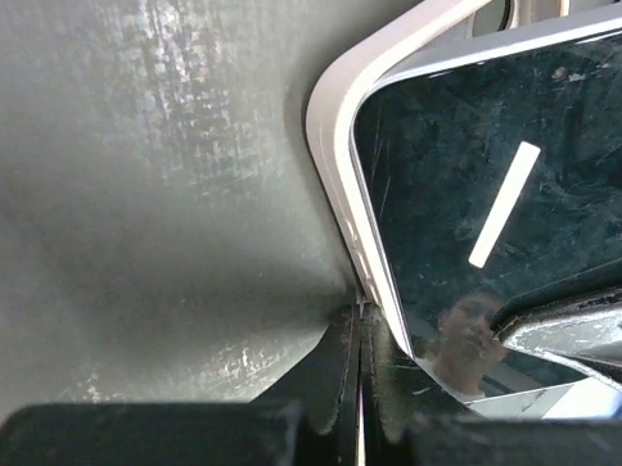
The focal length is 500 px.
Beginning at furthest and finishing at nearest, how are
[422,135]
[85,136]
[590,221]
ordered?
[590,221], [422,135], [85,136]

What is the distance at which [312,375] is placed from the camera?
9.1 cm

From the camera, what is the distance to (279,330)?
0.132 m

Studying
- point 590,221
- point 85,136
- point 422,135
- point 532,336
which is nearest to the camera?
point 85,136

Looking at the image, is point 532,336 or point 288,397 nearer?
point 288,397

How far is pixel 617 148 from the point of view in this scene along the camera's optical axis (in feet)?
0.356

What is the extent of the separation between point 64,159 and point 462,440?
7.2 cm

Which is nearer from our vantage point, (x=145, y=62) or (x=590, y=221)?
(x=145, y=62)

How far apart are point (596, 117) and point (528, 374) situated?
3.93 inches

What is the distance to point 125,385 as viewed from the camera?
10.9 centimetres

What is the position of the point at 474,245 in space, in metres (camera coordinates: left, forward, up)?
(-0.043, 0.130, -0.003)

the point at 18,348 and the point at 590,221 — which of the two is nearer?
the point at 18,348

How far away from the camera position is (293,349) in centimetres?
14.0

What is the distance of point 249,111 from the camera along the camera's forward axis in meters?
0.096

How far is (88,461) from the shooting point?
33mm

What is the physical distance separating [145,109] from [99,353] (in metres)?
0.049

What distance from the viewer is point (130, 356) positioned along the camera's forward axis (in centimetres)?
10.6

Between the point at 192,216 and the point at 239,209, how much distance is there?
0.40 inches

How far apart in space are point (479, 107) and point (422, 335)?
7.8 cm

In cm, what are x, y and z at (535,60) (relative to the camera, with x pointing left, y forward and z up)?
(-4.3, 9.4, 3.3)

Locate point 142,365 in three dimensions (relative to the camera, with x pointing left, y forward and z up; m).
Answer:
(0.036, 0.109, -0.028)

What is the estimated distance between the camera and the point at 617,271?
14.0 cm

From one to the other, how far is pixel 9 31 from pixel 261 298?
72 mm
